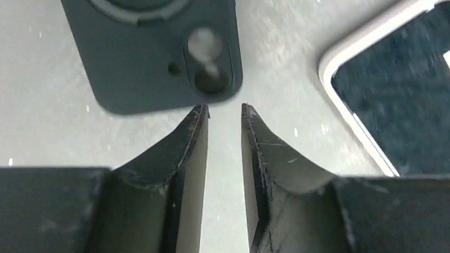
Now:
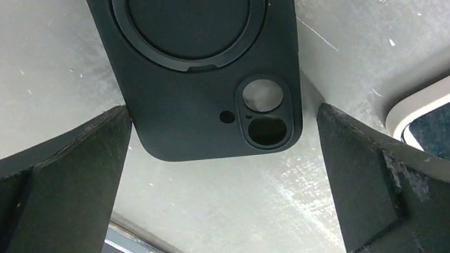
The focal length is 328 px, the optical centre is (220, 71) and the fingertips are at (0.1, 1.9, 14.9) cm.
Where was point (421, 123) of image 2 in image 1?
[346, 69]
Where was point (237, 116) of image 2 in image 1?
[183, 67]
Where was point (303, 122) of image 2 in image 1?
[243, 73]
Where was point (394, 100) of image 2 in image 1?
[323, 48]
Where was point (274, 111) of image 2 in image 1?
[217, 61]
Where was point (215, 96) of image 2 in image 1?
[163, 48]
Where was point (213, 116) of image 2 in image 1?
[162, 68]
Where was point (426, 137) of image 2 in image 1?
[352, 82]
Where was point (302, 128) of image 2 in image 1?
[242, 79]
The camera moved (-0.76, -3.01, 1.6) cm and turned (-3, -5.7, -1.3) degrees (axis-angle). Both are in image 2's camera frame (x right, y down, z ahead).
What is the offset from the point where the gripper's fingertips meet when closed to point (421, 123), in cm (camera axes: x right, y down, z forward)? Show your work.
Match in image 1: (346, 69)
Lens distortion: small
Without the rotation = (346, 69) rotated by (3, 5.7, 1.3) degrees = (386, 55)
Shift in y = 55 − 123 = -68 px
Pixels from centre = 55 − 71 = -16 px
Depth = (focal length × move down − pixels from centre × move ahead) ÷ shift = (328 × (-3.01) − (-16) × 1.6) ÷ (-68) = (-987.28 − (-25.6)) ÷ (-68) = -961.68 ÷ (-68) = 14.1 cm
Right of the camera ≈ 8.8 cm
Down from the camera ≈ 2.3 cm
Offset = (right, down, depth) − fingertips = (8.8, 2.3, 14.1) − (0.1, 1.9, 14.9) = (8.7, 0.4, -0.8) cm
Between the fingers? no
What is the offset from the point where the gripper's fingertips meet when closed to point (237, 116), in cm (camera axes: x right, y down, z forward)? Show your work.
Match in image 1: (183, 67)
Lens distortion: small
Without the rotation = (183, 67) rotated by (3, 5.7, 1.3) degrees = (216, 49)
Shift in y = 49 − 116 = -67 px
Pixels from centre = 49 − 71 = -22 px
Depth = (focal length × move down − pixels from centre × move ahead) ÷ shift = (328 × (-3.01) − (-22) × 1.6) ÷ (-67) = (-987.28 − (-35.2)) ÷ (-67) = -952.08 ÷ (-67) = 14.2 cm
Right of the camera = (x − centre x) × depth ÷ focal length = (237 − 220) × 14.2 ÷ 328 = 0.7 cm
Down from the camera = (y − centre y) × depth ÷ focal length = (116 − 71) × 14.2 ÷ 328 = 1.9 cm
Offset = (right, down, depth) − fingertips = (0.7, 1.9, 14.2) − (0.1, 1.9, 14.9) = (0.6, 0.0, -0.7) cm
Between the fingers? yes
